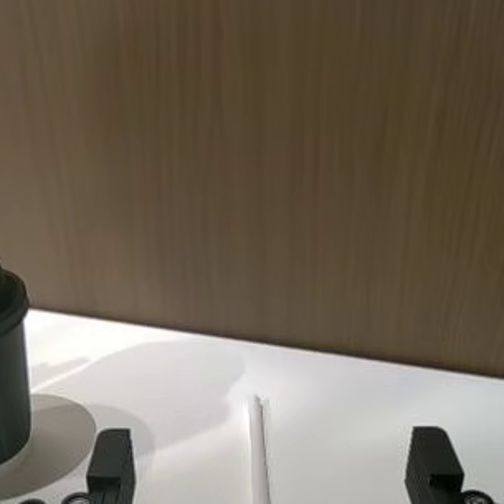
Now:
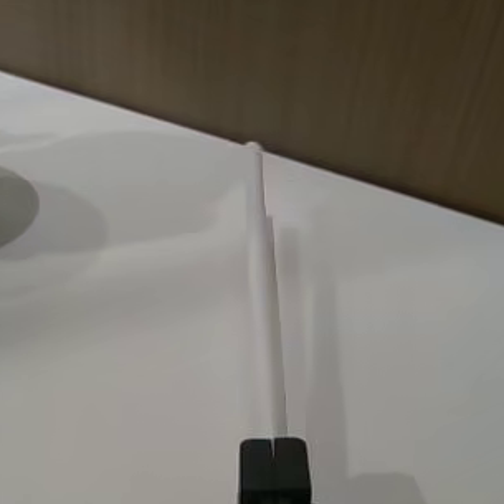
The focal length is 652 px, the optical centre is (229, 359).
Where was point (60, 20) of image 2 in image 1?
[76, 269]
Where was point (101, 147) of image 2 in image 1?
[126, 363]
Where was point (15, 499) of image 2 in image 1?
out of view
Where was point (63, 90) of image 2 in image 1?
[82, 316]
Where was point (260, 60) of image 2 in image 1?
[237, 280]
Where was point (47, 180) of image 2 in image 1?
[93, 400]
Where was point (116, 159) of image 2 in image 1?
[140, 371]
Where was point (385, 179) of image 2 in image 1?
[348, 349]
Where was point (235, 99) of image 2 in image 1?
[222, 308]
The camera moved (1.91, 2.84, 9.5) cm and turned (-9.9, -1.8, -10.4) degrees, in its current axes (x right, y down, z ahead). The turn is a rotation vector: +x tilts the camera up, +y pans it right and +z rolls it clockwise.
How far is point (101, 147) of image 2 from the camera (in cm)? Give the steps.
In image 1: (126, 363)
Lens distortion: small
Corrected for the turn = (126, 363) rotated by (9.9, 1.8, 10.4) degrees = (157, 233)
Disparity in y = 233 - 147 = 86 px
Pixels from centre = 233 - 359 = -126 px
Depth = (focal length * move down - pixels from centre * move ahead) / disparity = (652 * 2.84 - (-126) * 9.5) / 86 = (1851.68 - (-1197)) / 86 = 3048.68 / 86 = 35.4 cm
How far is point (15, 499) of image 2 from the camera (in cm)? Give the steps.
In image 1: out of view, so can't triangulate
Depth: about 19.1 cm
